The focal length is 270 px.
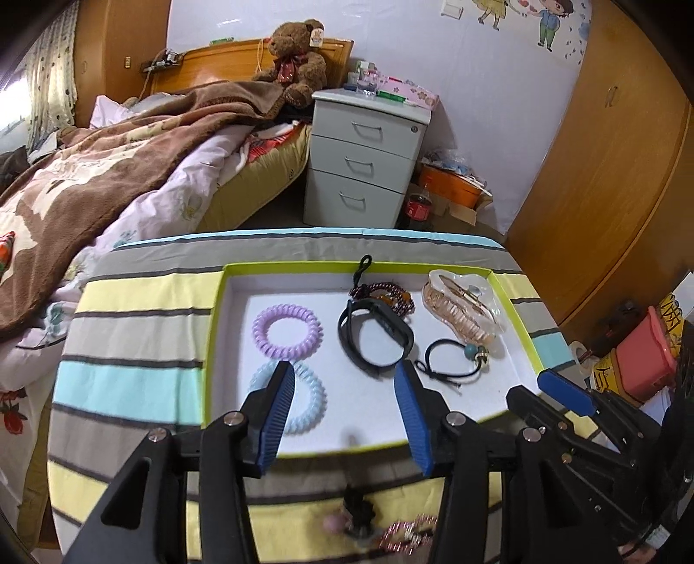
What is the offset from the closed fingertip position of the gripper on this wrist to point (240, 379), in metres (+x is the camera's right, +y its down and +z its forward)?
(-0.076, 0.026, 0.052)

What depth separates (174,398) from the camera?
0.16m

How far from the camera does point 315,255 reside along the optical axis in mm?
282

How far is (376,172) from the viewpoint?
88.2cm

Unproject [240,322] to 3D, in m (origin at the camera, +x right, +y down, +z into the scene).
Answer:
(-0.087, 0.021, 0.214)

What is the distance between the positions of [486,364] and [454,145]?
1254 mm

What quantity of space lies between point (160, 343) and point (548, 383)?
1.041 feet

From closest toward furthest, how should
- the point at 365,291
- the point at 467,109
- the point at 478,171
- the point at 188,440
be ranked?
the point at 188,440, the point at 365,291, the point at 467,109, the point at 478,171

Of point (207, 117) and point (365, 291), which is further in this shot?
point (207, 117)

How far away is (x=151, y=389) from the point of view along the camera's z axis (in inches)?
6.35

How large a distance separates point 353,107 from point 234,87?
469 mm

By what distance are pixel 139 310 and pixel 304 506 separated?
22.1cm

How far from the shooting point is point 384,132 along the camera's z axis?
759 millimetres

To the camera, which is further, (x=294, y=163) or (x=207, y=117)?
(x=294, y=163)

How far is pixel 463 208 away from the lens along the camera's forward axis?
1065 mm

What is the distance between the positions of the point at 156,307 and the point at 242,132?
712mm

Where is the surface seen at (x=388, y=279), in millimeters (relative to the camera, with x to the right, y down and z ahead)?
(44, -18, 257)

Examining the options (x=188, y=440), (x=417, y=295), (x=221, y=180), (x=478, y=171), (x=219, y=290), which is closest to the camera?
(x=188, y=440)

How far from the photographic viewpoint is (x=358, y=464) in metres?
0.16

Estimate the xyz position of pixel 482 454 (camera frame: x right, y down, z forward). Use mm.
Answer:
(40, 45, 60)

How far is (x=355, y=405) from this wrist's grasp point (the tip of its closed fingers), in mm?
71

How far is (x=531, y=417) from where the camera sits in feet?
0.40

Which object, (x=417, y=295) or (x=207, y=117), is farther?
(x=207, y=117)

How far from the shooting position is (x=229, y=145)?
60.4cm

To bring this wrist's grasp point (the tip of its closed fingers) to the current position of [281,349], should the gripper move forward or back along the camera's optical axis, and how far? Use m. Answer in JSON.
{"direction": "forward", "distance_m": 0.070}

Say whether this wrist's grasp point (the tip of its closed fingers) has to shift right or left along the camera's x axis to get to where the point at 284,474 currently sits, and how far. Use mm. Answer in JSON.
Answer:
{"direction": "left", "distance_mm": 39}

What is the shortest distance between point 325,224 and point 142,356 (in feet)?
3.31
